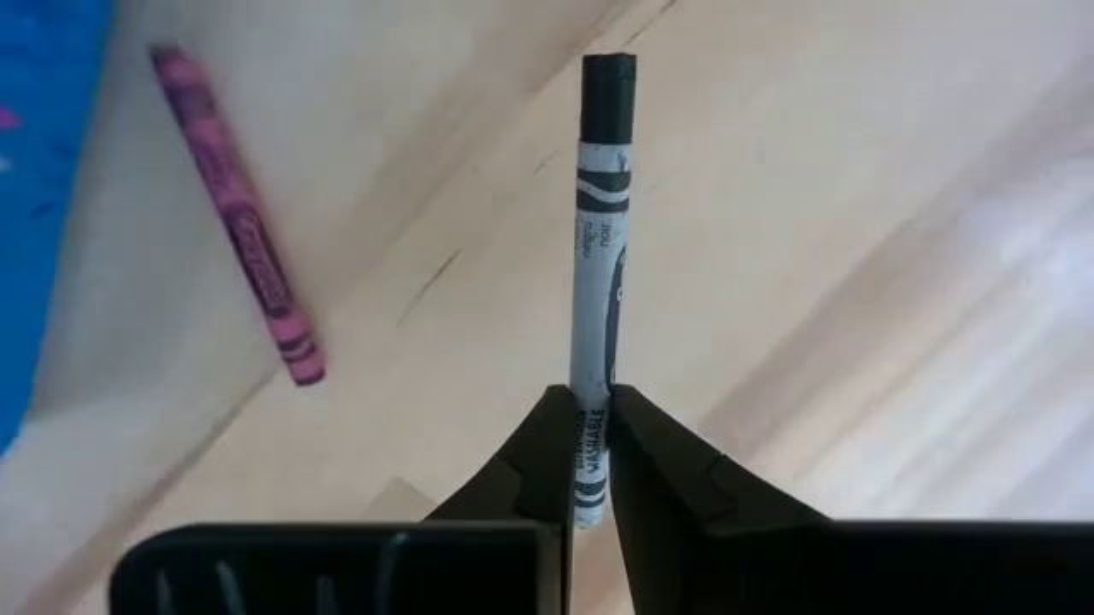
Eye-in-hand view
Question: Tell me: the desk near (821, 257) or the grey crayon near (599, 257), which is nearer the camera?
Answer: grey crayon

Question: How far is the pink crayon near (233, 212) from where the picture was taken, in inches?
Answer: 5.0

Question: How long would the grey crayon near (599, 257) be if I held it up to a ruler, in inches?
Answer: 3.5

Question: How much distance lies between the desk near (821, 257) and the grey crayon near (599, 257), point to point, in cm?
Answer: 11.0

